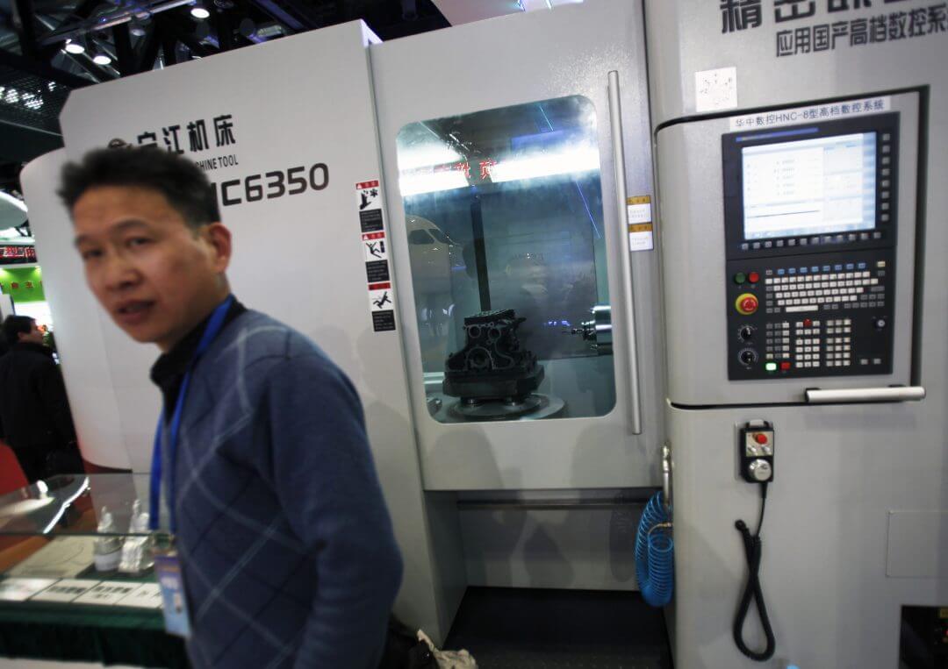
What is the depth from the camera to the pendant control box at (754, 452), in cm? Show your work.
Opposite edges: (756, 420), (756, 483)
Actual size across the view ≈ 18.8 cm
Size in pixels = 483 − 420 = 63 px
Focal length ≈ 480 px
Distance = focal length × actual size ÷ size in pixels = 480 × 18.8 ÷ 63 = 143.2 cm
